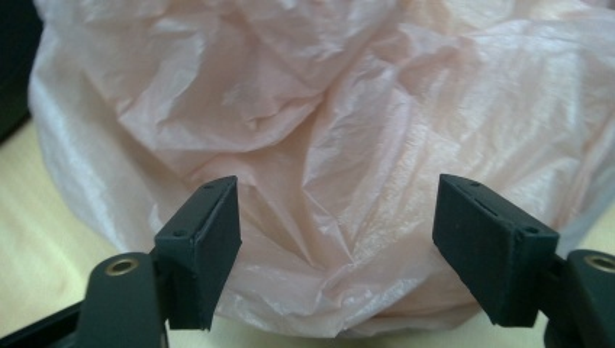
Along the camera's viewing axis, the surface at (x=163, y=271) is 66 millimeters out.
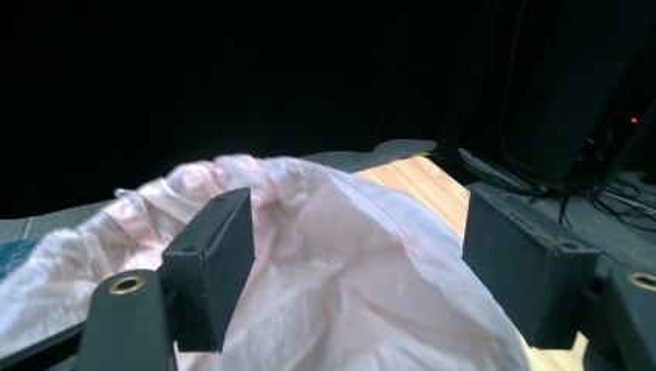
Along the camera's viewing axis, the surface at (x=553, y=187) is 1580 millimeters out.
